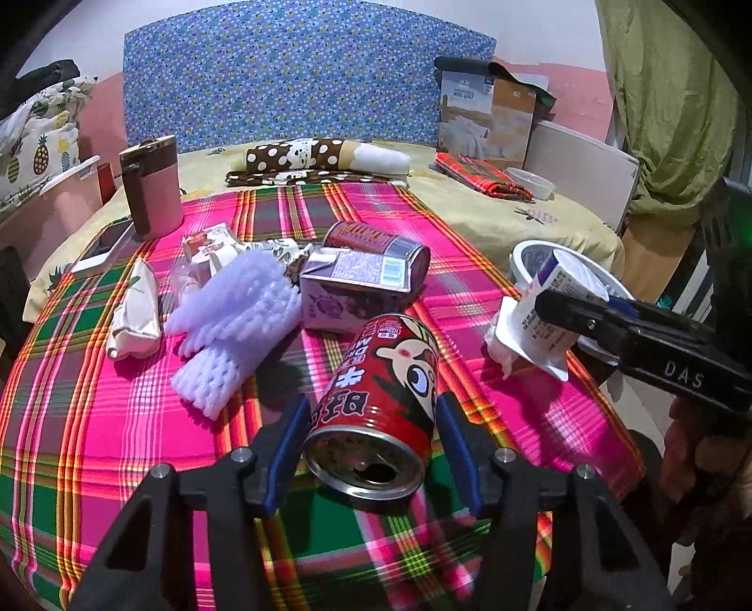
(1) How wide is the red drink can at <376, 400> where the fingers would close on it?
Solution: 4.4 cm.
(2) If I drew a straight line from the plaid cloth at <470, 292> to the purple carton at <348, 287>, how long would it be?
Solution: 14.5 cm.
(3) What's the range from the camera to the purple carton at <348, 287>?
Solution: 18.0 cm.
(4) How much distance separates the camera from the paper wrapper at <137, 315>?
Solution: 15.7 cm.
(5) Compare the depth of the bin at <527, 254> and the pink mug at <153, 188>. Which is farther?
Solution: The bin.
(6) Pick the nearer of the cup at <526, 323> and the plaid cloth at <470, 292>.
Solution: The cup.
